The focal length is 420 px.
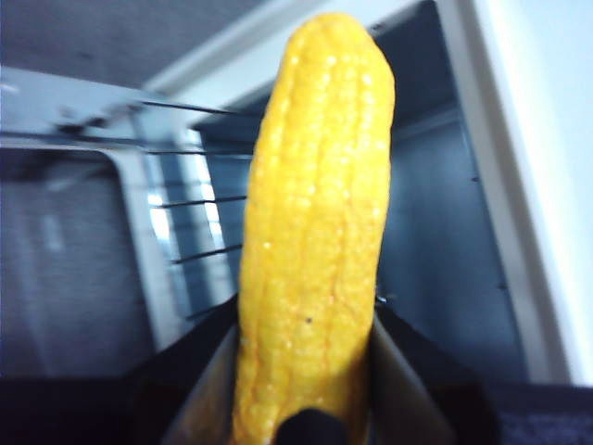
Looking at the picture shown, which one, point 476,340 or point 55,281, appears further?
point 476,340

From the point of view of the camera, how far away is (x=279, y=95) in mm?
100

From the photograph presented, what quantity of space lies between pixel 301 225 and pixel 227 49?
148mm

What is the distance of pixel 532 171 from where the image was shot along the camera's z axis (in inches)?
5.39

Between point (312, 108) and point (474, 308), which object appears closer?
point (312, 108)

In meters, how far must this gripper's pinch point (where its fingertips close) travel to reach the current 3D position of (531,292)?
0.076

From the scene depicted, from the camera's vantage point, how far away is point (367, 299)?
0.102m

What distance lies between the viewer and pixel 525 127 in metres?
0.140

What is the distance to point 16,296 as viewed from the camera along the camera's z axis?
0.185 m

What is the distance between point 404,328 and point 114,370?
0.555 ft

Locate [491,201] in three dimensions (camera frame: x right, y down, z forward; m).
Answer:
(0.066, -0.007, 0.148)

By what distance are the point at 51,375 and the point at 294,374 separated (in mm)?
149

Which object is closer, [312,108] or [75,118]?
[312,108]

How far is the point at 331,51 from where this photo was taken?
0.098 m

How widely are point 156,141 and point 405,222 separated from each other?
267mm

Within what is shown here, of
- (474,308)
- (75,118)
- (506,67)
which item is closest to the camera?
(506,67)

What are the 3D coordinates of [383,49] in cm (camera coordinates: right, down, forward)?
(3.6, -7.7, 18.9)

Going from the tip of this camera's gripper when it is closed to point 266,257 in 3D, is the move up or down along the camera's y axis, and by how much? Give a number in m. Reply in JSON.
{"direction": "up", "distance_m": 0.018}

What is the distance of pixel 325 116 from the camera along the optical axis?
3.79 inches

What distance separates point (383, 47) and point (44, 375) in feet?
0.690

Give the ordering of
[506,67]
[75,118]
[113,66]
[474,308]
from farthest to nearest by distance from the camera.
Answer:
[474,308], [113,66], [75,118], [506,67]

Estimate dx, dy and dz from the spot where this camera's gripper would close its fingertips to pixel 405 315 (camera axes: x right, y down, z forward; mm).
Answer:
(105, 72, 299)

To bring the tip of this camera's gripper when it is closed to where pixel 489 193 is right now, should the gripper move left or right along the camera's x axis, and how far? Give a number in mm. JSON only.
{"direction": "right", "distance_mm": 65}

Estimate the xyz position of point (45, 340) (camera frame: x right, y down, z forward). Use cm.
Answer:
(-11.7, 5.4, 19.0)

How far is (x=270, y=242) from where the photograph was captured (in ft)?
0.315

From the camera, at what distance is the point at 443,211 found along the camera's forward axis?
40.4cm

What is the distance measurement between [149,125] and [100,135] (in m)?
0.027
